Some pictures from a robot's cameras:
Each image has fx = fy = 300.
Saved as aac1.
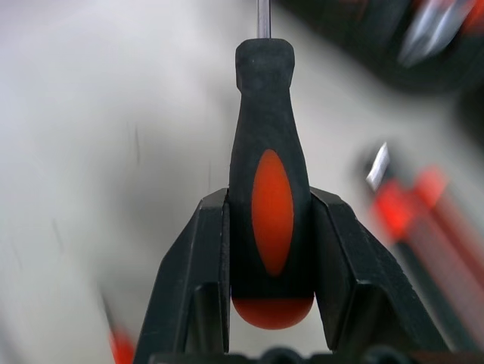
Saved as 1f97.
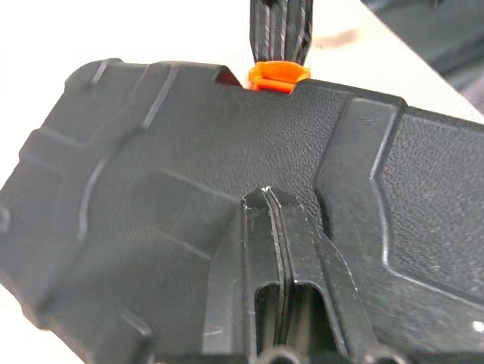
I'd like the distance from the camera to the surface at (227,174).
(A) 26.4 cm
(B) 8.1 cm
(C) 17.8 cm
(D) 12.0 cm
D
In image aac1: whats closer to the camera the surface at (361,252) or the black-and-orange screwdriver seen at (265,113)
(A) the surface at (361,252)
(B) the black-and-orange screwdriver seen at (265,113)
A
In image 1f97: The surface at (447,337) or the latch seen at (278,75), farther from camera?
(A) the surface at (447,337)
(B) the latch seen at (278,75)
B
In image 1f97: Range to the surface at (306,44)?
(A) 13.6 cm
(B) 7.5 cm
A
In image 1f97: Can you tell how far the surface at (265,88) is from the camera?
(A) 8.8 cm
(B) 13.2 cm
B
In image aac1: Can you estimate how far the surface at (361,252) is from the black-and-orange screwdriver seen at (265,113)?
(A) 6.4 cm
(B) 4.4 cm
B
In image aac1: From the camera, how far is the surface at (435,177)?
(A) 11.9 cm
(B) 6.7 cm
A
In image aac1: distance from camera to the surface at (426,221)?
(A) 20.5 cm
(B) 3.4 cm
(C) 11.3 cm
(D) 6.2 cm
C
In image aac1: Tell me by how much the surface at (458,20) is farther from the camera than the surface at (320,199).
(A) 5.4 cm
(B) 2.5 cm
A
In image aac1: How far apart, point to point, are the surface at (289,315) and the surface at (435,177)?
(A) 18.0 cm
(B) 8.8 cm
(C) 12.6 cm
B
